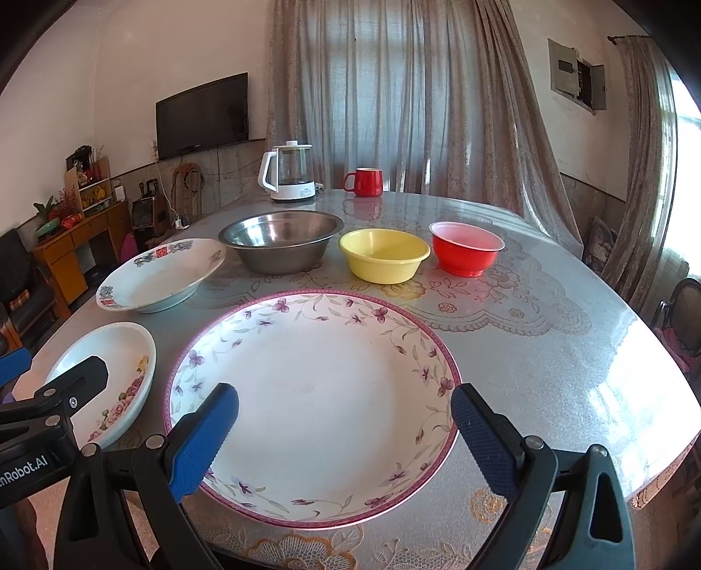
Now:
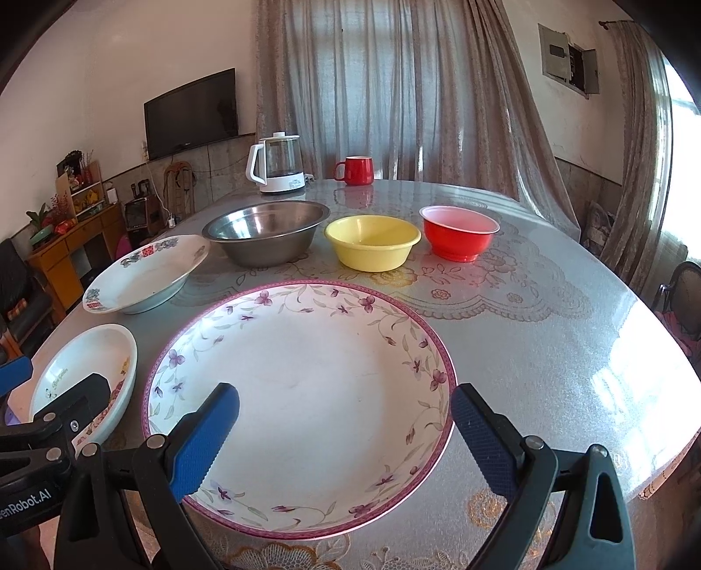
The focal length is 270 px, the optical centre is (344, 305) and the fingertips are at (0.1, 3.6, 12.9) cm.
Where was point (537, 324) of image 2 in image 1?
[537, 338]
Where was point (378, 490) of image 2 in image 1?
[391, 484]
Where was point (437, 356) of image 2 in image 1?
[445, 365]
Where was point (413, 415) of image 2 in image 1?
[422, 418]
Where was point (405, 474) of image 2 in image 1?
[416, 470]
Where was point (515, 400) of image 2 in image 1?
[514, 407]
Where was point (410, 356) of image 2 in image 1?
[419, 364]
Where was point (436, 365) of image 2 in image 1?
[444, 373]
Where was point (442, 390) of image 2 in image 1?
[449, 395]
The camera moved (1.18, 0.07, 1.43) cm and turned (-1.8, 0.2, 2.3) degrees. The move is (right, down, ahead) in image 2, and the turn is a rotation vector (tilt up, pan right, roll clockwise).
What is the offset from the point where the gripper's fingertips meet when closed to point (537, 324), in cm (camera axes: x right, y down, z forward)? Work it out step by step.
Match in image 1: (537, 338)
Lens distortion: too large to triangulate
Depth by eye ≈ 22.8 cm
Right of the camera ≈ 20.2 cm
Down from the camera ≈ 1.9 cm
Offset = (right, down, depth) − fingertips = (20.2, 1.9, 22.8) − (0.1, 3.6, 12.9) = (20.1, -1.7, 9.9) cm
Would the fingertips close on that exact spot? no
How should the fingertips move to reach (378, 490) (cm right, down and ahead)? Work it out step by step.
Match in image 1: (391, 484)
Lens distortion: significant, but it mostly cancels in the depth
Corrected for the turn = (391, 484) rotated by (1.8, -0.2, -2.3) degrees = (396, 470)
Disparity in y = 470 − 490 = -20 px
Pixels from centre = 470 − 305 = 165 px
Depth = (focal length × move down − pixels from centre × move ahead) / disparity = (270 × 0.07 − 165 × 1.43) / (-20) = (18.9 − 235.95) / (-20) = -217.05 / (-20) = 10.9 cm
Right of the camera ≈ 1.6 cm
Down from the camera ≈ 9.0 cm
Offset = (right, down, depth) − fingertips = (1.6, 9.0, 10.9) − (0.1, 3.6, 12.9) = (1.5, 5.4, -2.0) cm
Would the fingertips close on that exact spot? no
